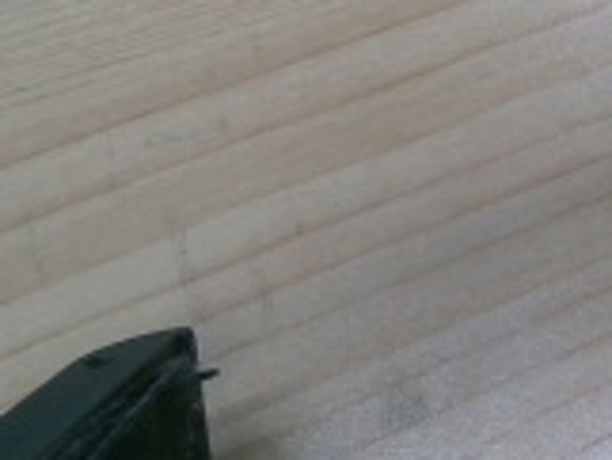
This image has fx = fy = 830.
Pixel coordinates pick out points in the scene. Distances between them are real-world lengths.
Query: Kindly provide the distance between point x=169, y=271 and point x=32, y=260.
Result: about 1.9 cm
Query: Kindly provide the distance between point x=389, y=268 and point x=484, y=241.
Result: about 1.3 cm
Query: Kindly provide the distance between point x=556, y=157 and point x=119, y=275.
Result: about 6.3 cm
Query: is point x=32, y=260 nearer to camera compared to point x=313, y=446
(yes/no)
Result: no
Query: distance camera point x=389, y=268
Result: about 11.2 cm
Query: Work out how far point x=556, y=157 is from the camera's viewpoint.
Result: about 11.6 cm
